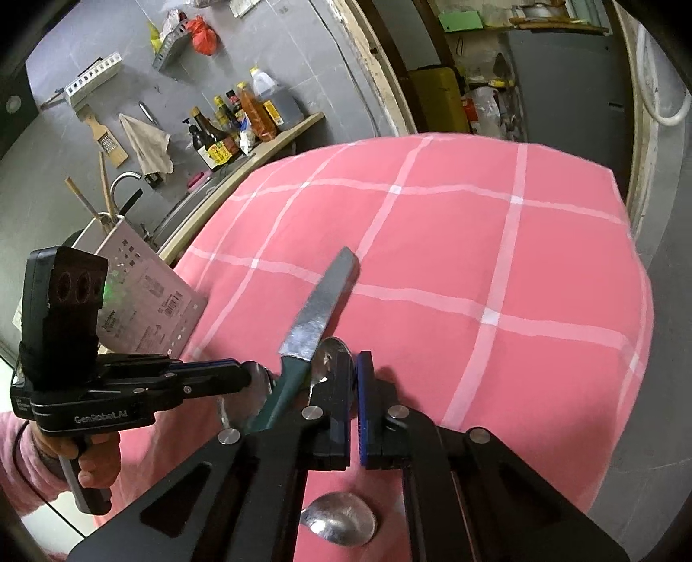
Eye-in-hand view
### Find the depth of pixel x=321, y=137.
0.799 m

### depth from camera for pixel x=264, y=111
0.660 m

### how far between pixel x=254, y=142 and pixel x=217, y=407
0.875 m

### What's the camera's distance to pixel x=254, y=142?
0.768 m

### Tell me how far into the scene pixel x=411, y=319 sits, measured from the camera.
0.149 m

### How far is pixel x=264, y=111 to pixel x=386, y=236?
0.752 m

### Out of pixel x=386, y=236 and pixel x=299, y=331, which one is the farther away?
pixel x=386, y=236

### does the camera sit more than 0.3 m from pixel x=217, y=407
Return a boolean.
false

